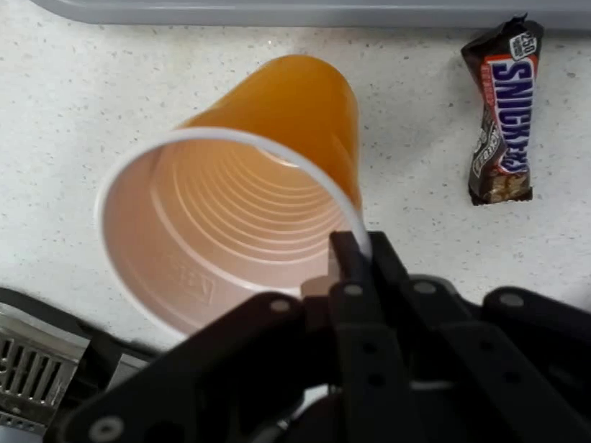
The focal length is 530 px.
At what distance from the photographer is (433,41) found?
0.283 meters

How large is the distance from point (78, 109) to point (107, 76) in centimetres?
3.4

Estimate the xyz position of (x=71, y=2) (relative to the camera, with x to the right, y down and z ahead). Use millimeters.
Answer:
(-114, -112, 260)

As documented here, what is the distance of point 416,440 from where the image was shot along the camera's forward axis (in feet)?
0.245

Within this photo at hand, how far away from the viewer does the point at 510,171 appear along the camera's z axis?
30.1 cm

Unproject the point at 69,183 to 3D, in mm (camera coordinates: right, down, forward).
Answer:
(-160, -27, 363)

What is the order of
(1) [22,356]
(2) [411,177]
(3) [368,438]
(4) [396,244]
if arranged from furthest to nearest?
(1) [22,356]
(4) [396,244]
(2) [411,177]
(3) [368,438]

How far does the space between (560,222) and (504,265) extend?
0.165 feet

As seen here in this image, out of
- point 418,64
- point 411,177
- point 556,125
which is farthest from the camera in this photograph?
point 411,177

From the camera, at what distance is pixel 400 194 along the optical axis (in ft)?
1.162

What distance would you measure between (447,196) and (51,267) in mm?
316

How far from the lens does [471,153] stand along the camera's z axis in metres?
0.329

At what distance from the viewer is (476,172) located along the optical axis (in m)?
0.319

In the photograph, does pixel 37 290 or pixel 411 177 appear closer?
pixel 411 177

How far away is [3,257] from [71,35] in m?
0.221

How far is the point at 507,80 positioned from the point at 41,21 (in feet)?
0.817

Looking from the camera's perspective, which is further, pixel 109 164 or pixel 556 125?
pixel 109 164

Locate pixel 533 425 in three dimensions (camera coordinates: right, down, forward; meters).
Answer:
(0.034, 0.029, 0.079)

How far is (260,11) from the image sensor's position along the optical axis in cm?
25.9

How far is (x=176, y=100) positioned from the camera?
0.314m

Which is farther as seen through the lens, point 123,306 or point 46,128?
point 123,306

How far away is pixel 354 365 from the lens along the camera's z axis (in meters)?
0.091

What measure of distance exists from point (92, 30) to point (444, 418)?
27.8 cm
